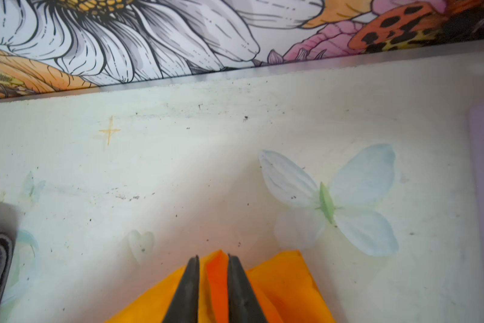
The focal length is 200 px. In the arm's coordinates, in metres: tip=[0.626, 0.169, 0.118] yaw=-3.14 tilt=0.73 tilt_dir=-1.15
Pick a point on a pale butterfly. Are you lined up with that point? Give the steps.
Pale butterfly: at (340, 204)
Going straight down, the gripper lands at: (247, 231)
Gap right in the image ≈ 0.077 m
Gap up in the image ≈ 0.024 m
Image right, in the arm's axes = (cos(yaw), sin(yaw)) = (cos(-3.14), sin(-3.14)) = (-1.000, -0.002)
Image up, in the arm's axes = (-sin(yaw), cos(yaw)) = (0.002, -1.000)
Move = gap right · image right + gap up · image up = 0.077 · (-1.000, -0.002) + 0.024 · (0.002, -1.000) = (-0.077, -0.024) m
Goal = tip + move = (0.626, 0.169) + (-0.077, -0.024) = (0.549, 0.145) m
Length of the move = √((-0.077)² + (-0.024)²) = 0.081 m
Lined up (within 0.02 m)? 0.081 ≥ 0.02, so no
